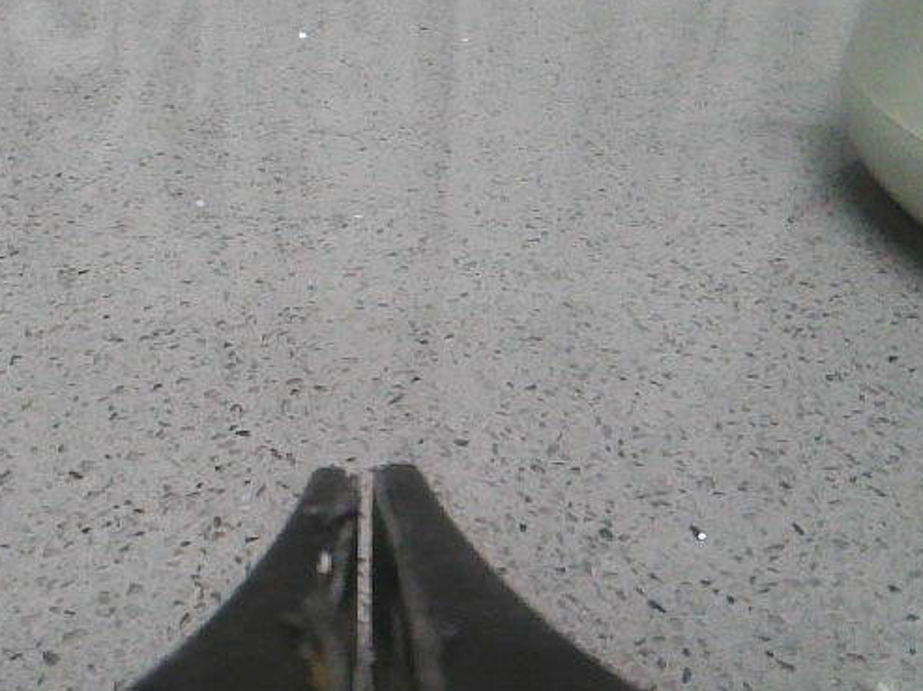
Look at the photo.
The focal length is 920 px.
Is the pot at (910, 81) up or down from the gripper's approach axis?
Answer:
up
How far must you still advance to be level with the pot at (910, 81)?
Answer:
about 15.6 centimeters
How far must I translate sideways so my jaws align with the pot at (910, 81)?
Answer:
right: 14.9 centimeters
